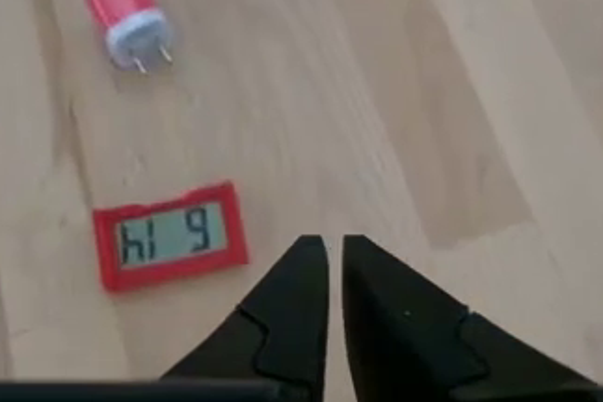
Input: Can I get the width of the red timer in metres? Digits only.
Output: 0.033
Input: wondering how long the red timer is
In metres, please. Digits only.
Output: 0.061
